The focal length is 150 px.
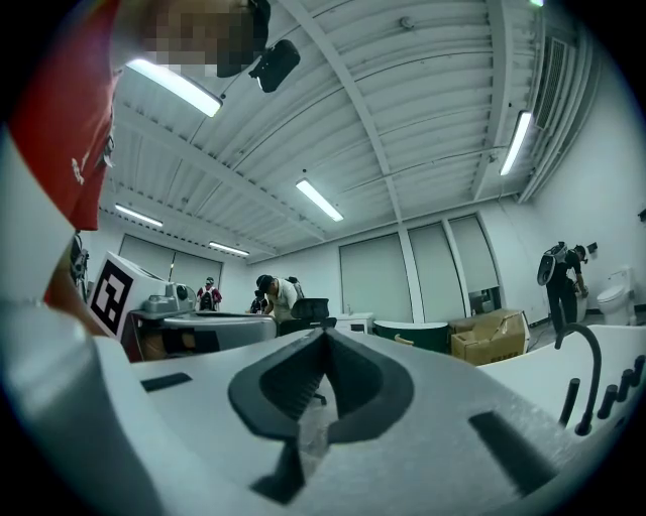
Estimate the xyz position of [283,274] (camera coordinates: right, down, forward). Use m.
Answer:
(-1.286, 0.642, 4.692)

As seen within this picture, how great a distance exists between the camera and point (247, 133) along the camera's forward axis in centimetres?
143.1

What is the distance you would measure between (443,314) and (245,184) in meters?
4.192

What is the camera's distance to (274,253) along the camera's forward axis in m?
4.851

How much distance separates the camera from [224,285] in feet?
16.376

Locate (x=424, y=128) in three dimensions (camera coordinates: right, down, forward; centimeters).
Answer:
(125.1, -157.1, 136.3)

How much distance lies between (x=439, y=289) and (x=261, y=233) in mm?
4392

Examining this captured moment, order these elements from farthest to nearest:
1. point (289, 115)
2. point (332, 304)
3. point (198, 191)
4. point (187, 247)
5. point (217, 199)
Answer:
point (187, 247) → point (332, 304) → point (217, 199) → point (198, 191) → point (289, 115)

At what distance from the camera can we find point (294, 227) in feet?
12.310

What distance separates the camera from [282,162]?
1927 millimetres

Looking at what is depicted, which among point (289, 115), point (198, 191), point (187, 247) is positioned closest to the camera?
point (289, 115)

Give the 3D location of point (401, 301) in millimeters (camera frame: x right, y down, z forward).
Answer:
(1604, 988, 2890)

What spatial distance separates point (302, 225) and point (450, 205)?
10.550ft

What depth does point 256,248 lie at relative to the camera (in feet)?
14.550

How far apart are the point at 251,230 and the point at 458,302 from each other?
4.973 m

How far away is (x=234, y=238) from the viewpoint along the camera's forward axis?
385.3 cm

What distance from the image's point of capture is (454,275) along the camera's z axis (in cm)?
243.6

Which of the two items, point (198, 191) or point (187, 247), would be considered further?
point (187, 247)

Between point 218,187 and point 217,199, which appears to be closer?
point 218,187

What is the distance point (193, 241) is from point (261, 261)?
251.0 centimetres

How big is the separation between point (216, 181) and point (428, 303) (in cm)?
443.7

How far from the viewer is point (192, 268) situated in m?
4.245
